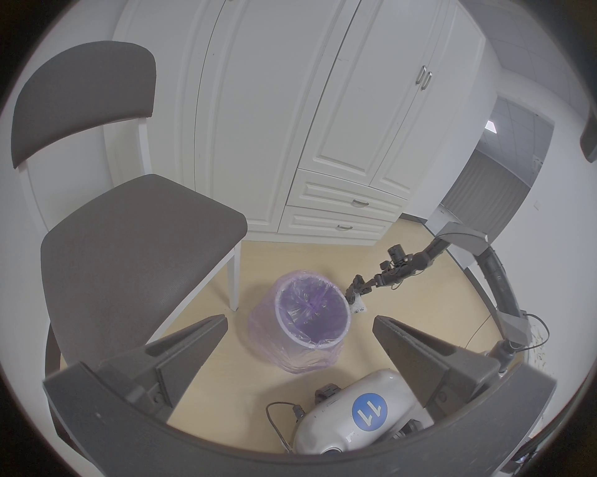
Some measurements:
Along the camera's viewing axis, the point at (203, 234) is 9.8 inches out.
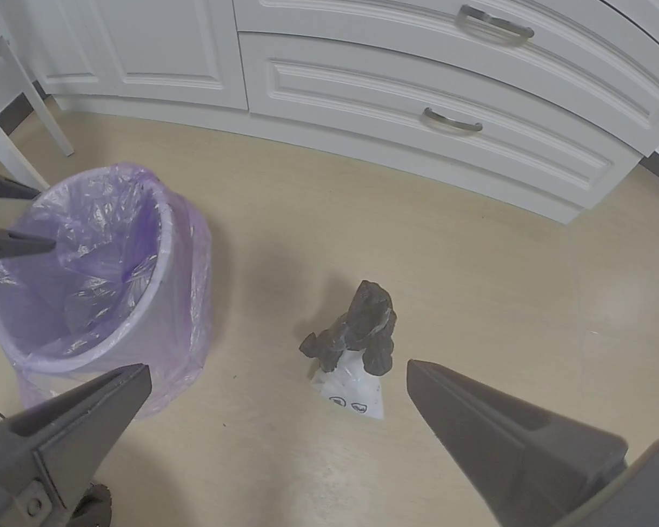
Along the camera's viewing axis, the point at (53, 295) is 9.7 inches out.
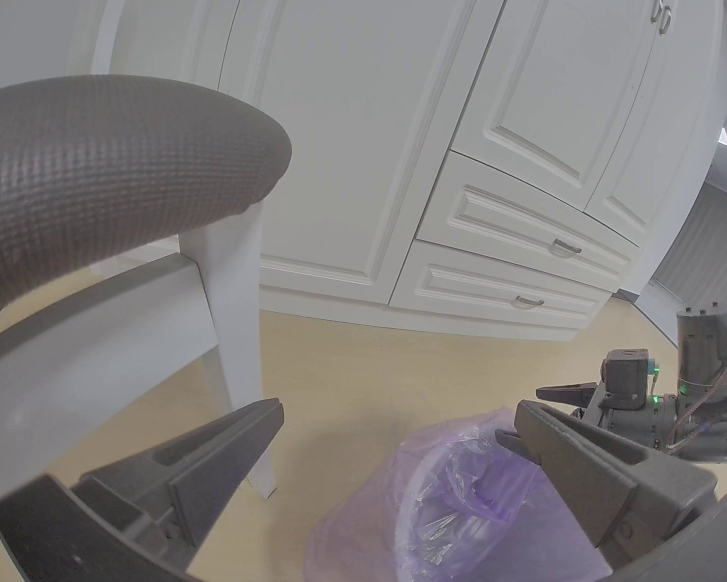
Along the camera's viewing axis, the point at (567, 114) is 13.4 inches out.
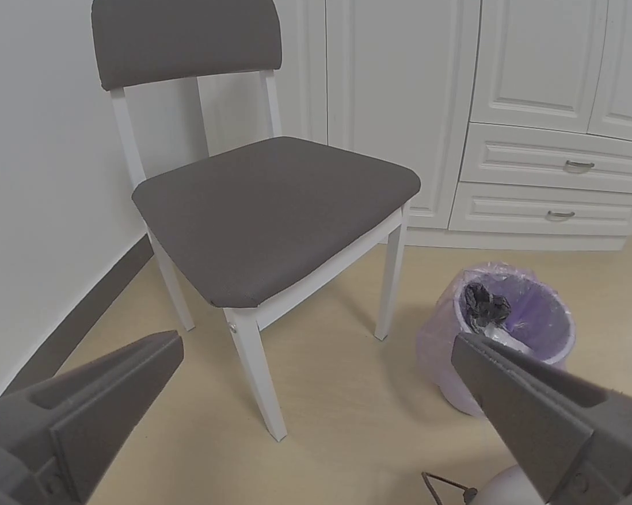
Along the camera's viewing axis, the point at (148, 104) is 32.0 inches out.
